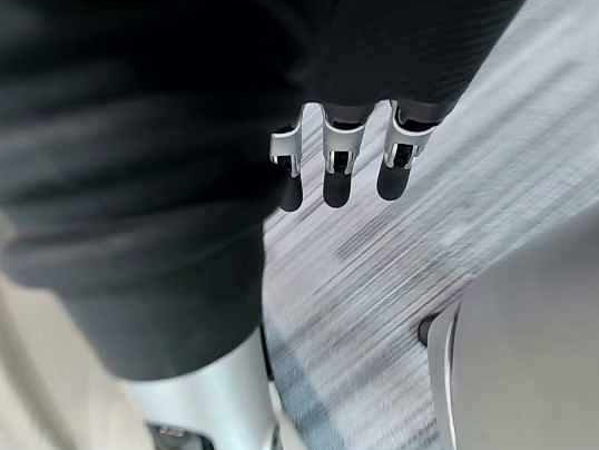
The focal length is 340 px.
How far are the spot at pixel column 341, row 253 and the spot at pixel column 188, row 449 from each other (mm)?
592 millimeters
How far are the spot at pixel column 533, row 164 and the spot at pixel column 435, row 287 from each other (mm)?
264 millimeters
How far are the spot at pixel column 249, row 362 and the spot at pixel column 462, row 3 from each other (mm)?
85 millimeters
